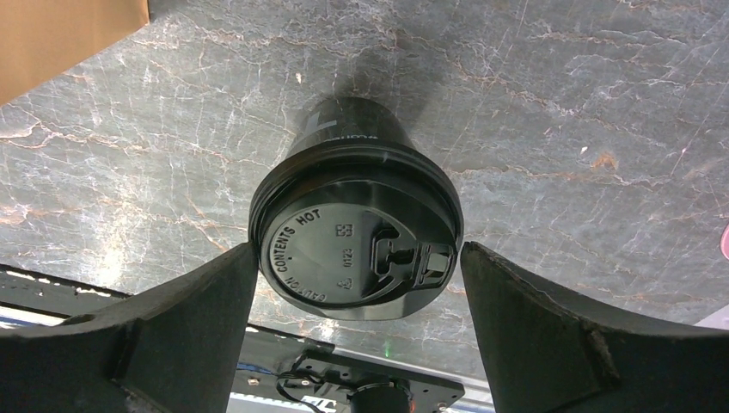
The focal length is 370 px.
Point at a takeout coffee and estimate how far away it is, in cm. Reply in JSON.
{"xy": [357, 237], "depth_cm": 13.1}
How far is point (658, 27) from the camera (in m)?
0.203
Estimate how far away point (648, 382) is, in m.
0.055
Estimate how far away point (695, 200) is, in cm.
28.2
